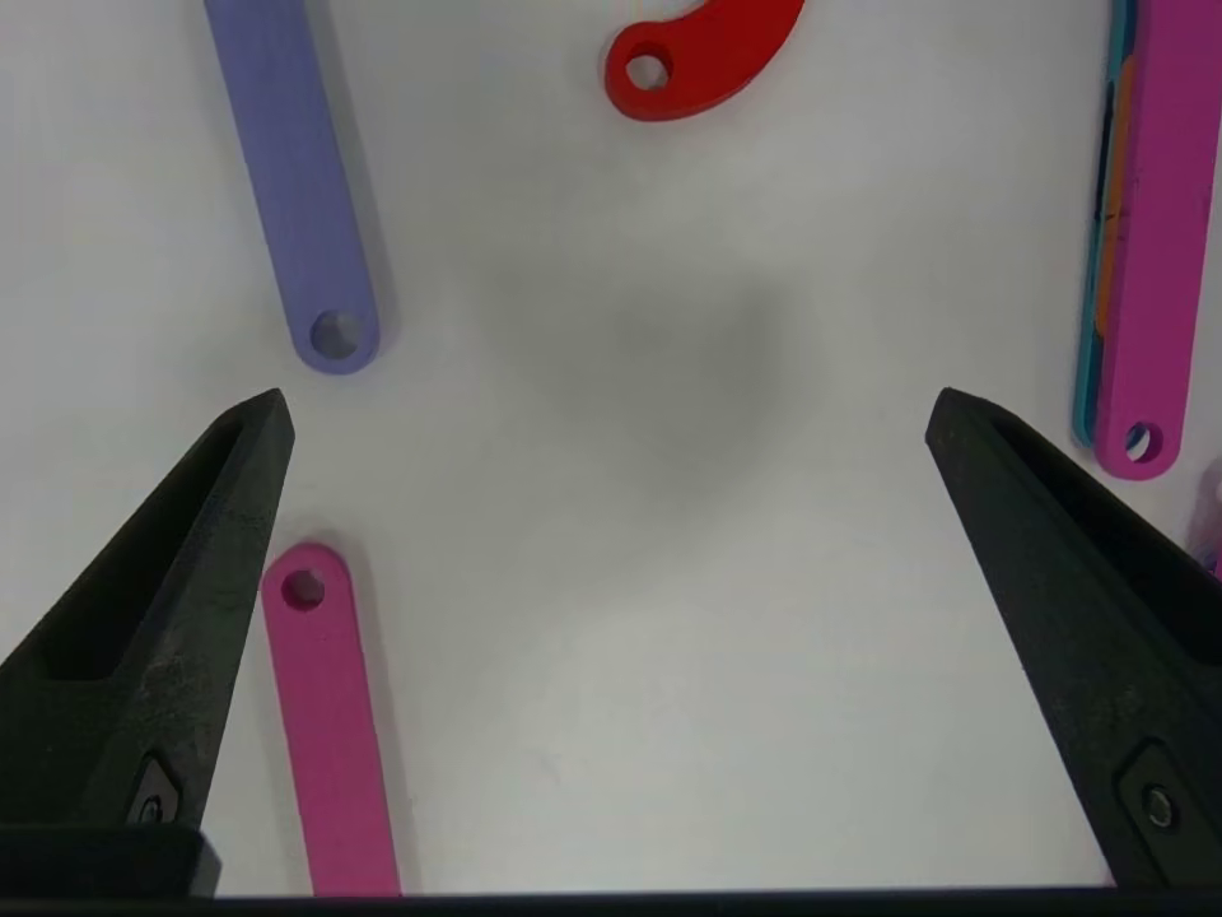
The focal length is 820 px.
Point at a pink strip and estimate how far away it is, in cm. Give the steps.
Location: (326, 713)
Endpoints: (285, 729), (372, 714)
Size in pixels = √((372 − 285)² + (729 − 714)²) = 88 px
Actual size ≈ 1.9 cm
Distance from the camera = focal length × actual size / size in pixels = 820 × 1.9 / 88 = 17.7 cm
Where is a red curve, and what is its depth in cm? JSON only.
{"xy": [702, 57], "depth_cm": 17.1}
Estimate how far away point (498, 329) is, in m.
0.180
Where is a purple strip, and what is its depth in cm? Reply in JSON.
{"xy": [294, 191], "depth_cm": 16.6}
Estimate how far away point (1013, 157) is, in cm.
18.8
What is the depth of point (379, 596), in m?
0.183
